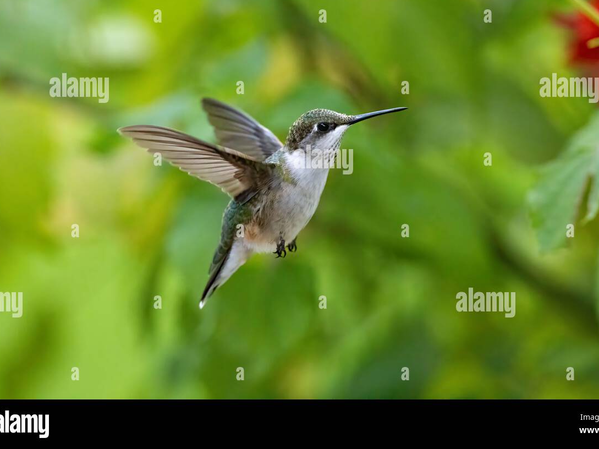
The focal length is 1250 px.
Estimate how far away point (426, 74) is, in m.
0.53
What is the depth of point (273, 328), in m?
0.48
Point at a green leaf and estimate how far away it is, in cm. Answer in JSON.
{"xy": [576, 179], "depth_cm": 40.4}
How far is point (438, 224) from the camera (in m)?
0.52
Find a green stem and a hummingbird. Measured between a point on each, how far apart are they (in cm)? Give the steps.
Green stem: at (588, 11), depth ≈ 36.9 cm
Hummingbird: at (254, 177), depth ≈ 35.4 cm
Offset in the image plane ≈ 11.0 cm
Depth offset = 36.9 - 35.4 = 1.5 cm
Distance = √(offset in the image plane² + depth offset²) = √(11.0² + 1.5²) = 11.1 cm
